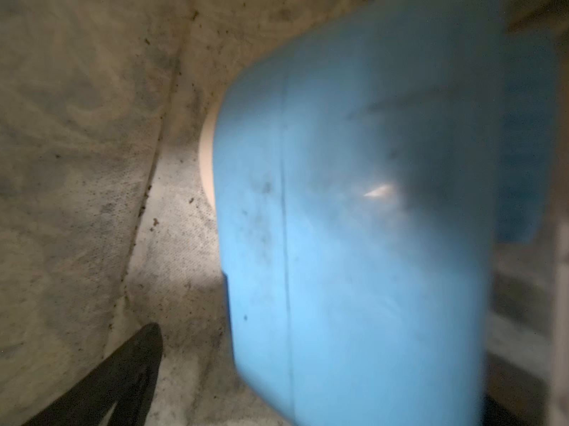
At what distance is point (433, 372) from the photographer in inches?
1.89

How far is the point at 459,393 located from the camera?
0.05m

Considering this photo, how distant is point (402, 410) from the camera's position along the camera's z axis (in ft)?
0.16

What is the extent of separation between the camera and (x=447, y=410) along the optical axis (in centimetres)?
4.9

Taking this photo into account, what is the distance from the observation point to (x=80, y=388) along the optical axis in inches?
2.47

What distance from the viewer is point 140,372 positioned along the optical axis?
0.260 feet

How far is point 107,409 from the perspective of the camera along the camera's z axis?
0.07 metres

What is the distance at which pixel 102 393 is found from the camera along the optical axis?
0.07 meters

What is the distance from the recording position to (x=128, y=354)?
7.7 centimetres

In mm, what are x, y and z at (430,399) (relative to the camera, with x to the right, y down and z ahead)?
(29, 34, 49)
